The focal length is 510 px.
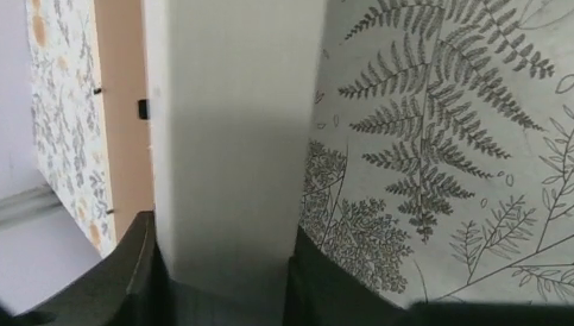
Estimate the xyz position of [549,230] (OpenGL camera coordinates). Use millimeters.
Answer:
(107, -27, -221)

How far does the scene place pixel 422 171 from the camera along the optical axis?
10.08 inches

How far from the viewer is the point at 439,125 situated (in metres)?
0.243

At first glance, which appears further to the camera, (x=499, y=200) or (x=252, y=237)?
(x=499, y=200)

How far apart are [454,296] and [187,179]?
212 millimetres

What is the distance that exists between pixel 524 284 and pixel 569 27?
0.362 ft

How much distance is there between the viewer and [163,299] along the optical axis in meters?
0.101

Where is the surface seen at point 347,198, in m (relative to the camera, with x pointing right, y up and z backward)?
(0.033, -0.020, -0.298)

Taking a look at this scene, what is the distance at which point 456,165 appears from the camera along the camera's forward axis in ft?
0.795

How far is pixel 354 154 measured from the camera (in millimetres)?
284

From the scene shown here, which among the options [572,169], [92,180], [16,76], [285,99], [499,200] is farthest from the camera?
[16,76]

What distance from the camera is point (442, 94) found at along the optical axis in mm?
237

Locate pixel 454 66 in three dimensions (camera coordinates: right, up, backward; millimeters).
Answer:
(72, 42, -229)

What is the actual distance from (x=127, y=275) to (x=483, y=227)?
0.633 ft

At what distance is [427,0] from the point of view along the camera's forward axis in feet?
0.750

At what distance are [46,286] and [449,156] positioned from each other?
589mm

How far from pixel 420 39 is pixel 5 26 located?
1.806 ft

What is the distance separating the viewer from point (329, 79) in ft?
0.922

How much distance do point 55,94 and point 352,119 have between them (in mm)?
455

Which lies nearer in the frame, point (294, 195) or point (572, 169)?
point (294, 195)

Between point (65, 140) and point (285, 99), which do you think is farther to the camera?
point (65, 140)

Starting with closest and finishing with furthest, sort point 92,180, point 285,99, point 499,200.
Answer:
point 285,99
point 499,200
point 92,180

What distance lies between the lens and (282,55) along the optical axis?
8.0 cm
